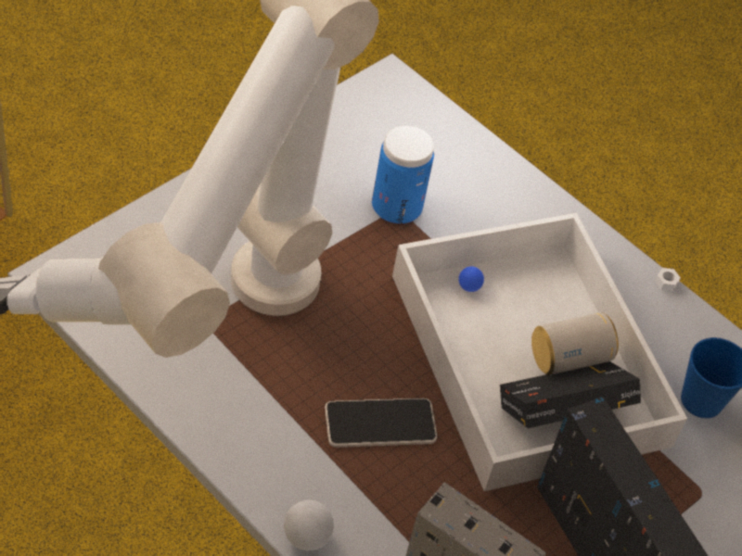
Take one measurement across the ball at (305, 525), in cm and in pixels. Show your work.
Actual span ≈ 6.5 cm
Opposite edges: (284, 525), (333, 525)
Span in pixels = 333 − 284 = 49 px
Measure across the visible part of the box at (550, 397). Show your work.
Actual span ≈ 19.9 cm
Opposite edges: (503, 408), (639, 379)
Span in pixels = √((639 − 503)² + (408 − 379)²) = 139 px
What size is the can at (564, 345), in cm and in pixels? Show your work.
Actual span ≈ 12.6 cm
Opposite edges: (532, 352), (617, 334)
Span in pixels = √((617 − 532)² + (352 − 334)²) = 87 px
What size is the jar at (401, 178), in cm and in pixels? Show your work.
Actual span ≈ 16.0 cm
Opposite edges: (394, 222), (411, 127)
Span in pixels = √((411 − 394)² + (222 − 127)²) = 97 px
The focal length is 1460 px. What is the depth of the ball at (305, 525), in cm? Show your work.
Distance = focal length × actual span / span in pixels = 1460 × 6.5 / 49 = 193.7 cm
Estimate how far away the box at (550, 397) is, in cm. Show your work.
Distance = focal length × actual span / span in pixels = 1460 × 19.9 / 139 = 209.0 cm
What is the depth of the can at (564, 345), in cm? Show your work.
Distance = focal length × actual span / span in pixels = 1460 × 12.6 / 87 = 211.4 cm
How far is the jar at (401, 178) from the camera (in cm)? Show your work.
Distance = focal length × actual span / span in pixels = 1460 × 16.0 / 97 = 240.8 cm
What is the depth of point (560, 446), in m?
1.96
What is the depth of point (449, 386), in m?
2.12
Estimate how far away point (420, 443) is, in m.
2.09
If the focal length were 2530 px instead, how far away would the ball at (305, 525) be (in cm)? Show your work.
Distance = focal length × actual span / span in pixels = 2530 × 6.5 / 49 = 335.6 cm
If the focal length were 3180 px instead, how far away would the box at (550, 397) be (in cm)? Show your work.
Distance = focal length × actual span / span in pixels = 3180 × 19.9 / 139 = 455.3 cm
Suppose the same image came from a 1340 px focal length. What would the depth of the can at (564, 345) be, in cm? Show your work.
Distance = focal length × actual span / span in pixels = 1340 × 12.6 / 87 = 194.1 cm
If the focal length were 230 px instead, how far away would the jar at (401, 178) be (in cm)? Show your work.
Distance = focal length × actual span / span in pixels = 230 × 16.0 / 97 = 37.9 cm
